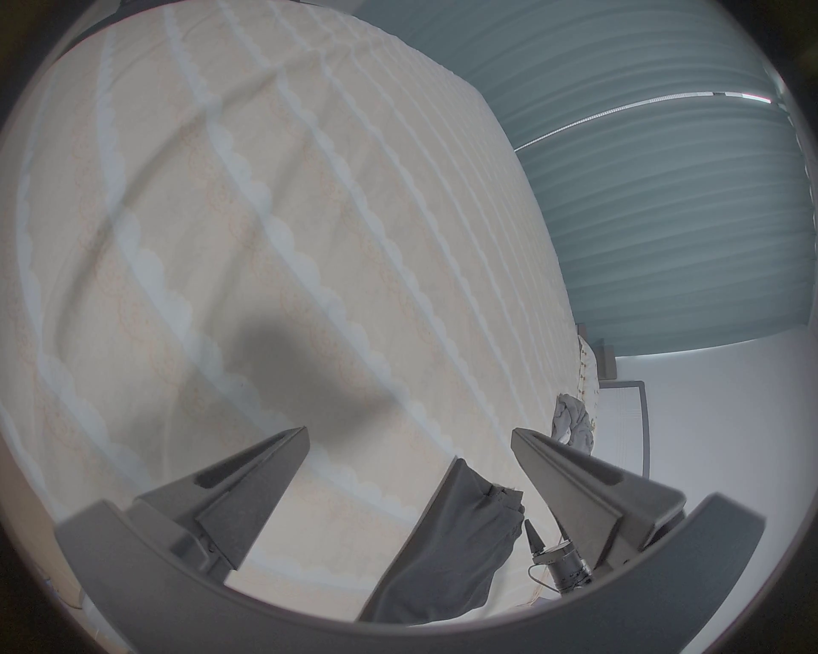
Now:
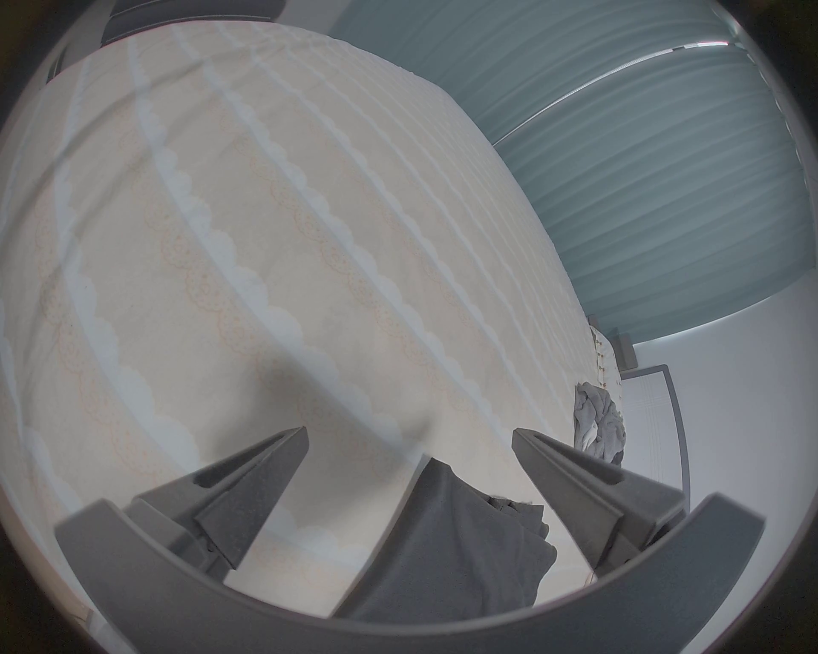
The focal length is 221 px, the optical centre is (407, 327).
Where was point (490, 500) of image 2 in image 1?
[491, 488]
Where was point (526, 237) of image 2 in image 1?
[537, 262]
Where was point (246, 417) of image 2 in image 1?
[382, 451]
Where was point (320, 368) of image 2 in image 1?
[417, 413]
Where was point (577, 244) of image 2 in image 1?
[578, 257]
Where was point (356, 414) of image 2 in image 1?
[432, 436]
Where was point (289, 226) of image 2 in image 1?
[396, 310]
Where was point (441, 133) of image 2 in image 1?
[481, 161]
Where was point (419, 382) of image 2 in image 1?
[463, 411]
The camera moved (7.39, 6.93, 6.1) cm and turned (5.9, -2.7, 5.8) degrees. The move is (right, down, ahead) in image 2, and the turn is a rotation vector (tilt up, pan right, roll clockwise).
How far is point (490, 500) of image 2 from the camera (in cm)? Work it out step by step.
Match in image 1: (491, 488)
Lens distortion: too large to triangulate
Estimated depth: about 16.5 cm
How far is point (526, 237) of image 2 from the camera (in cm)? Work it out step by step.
Match in image 1: (537, 262)
Lens distortion: too large to triangulate
Estimated depth: about 51.1 cm
